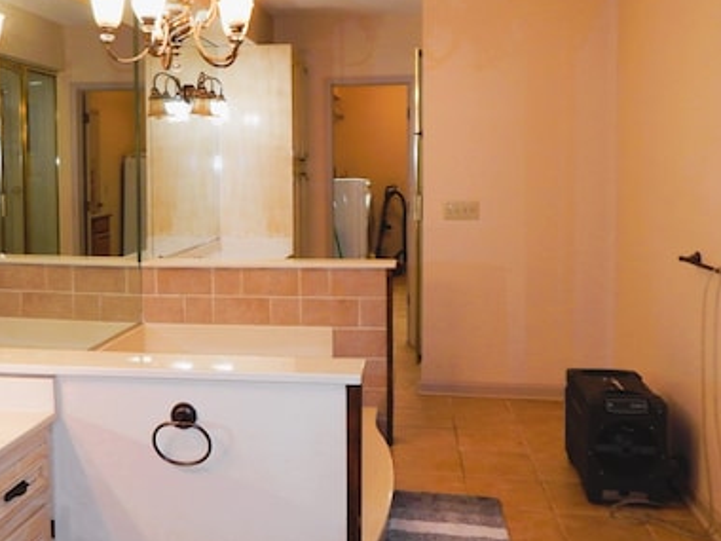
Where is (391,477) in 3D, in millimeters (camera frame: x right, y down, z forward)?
(120, 842, 3169)

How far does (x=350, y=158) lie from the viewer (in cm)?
976

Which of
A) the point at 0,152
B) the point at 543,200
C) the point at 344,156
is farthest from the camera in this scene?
the point at 344,156

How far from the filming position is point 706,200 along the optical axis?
308 cm

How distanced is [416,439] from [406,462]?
31 cm

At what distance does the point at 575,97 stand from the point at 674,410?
74.2 inches

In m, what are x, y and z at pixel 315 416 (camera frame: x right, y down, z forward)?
(-0.11, 0.35, 1.85)

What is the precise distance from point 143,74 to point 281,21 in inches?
90.4

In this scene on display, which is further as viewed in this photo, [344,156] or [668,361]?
[344,156]

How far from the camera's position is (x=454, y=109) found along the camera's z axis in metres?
4.52

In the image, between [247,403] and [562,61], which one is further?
[562,61]

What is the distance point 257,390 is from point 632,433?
2.00 metres

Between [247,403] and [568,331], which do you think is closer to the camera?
[247,403]

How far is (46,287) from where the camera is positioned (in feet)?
9.36

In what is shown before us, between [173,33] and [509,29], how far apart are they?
2432mm

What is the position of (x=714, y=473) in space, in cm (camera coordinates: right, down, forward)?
(135, 77, 311)

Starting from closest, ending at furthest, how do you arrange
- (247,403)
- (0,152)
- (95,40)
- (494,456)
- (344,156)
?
(247,403) → (0,152) → (95,40) → (494,456) → (344,156)

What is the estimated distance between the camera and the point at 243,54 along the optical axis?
4.66m

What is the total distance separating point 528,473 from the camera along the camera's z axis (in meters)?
3.63

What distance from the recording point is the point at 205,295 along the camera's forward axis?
11.2 ft

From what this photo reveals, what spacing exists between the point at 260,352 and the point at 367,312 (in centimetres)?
52

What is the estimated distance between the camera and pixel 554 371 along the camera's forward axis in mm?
4698

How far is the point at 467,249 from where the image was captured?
4627 millimetres
